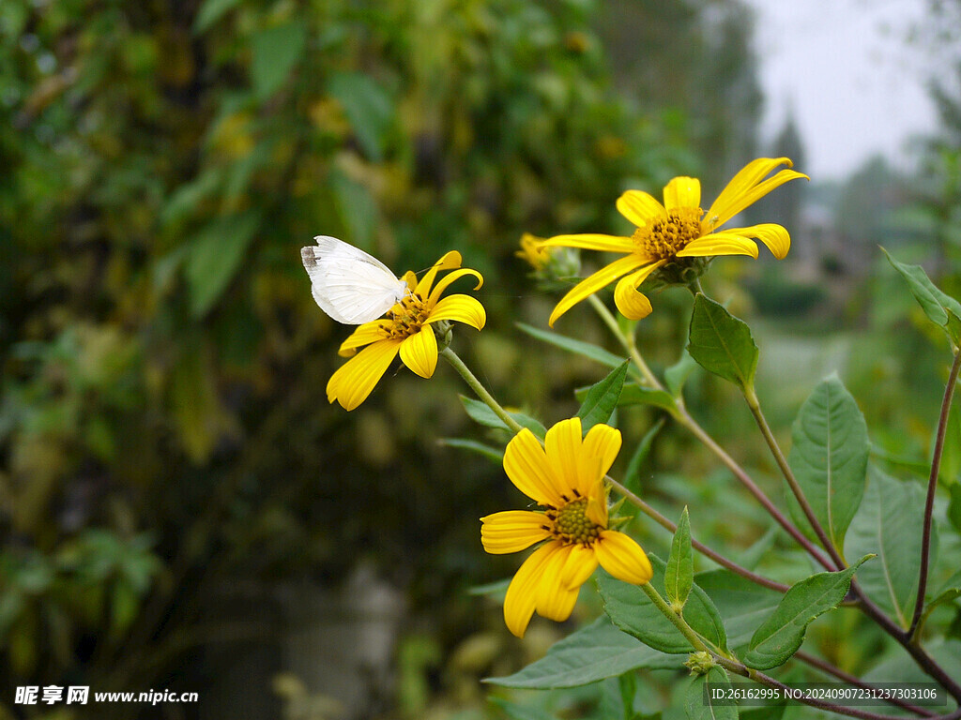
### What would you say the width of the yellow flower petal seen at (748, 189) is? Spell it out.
one centimetre

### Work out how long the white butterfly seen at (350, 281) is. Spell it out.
three centimetres

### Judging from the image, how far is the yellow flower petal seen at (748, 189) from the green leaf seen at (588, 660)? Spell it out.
thirteen centimetres

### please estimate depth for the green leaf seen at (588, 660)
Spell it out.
twenty-six centimetres

